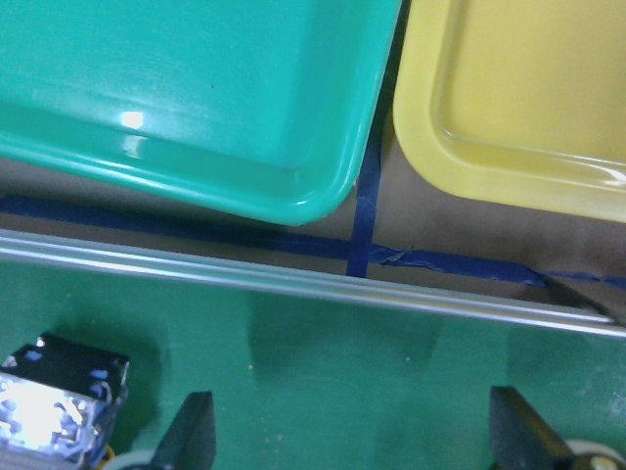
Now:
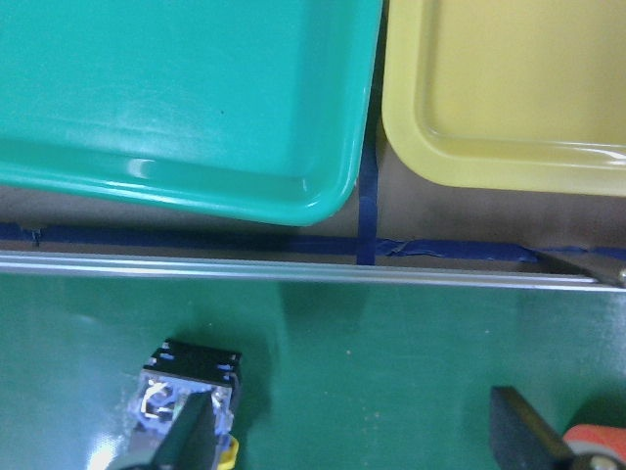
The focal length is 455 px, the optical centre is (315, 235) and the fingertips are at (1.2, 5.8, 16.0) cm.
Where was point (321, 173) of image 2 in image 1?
[317, 168]
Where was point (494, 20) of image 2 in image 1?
[528, 11]
